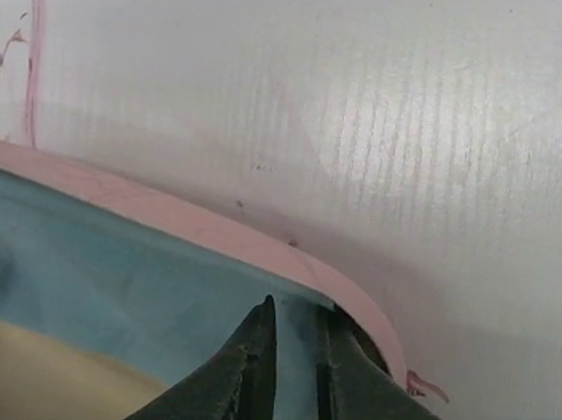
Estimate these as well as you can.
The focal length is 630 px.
The approach depth from the fingertips to the light blue cloth at [96, 280] is about 1.2 inches.
Lining my fingers up with the light blue cloth at [96, 280] takes a sideways move of 2.4 inches to the left.
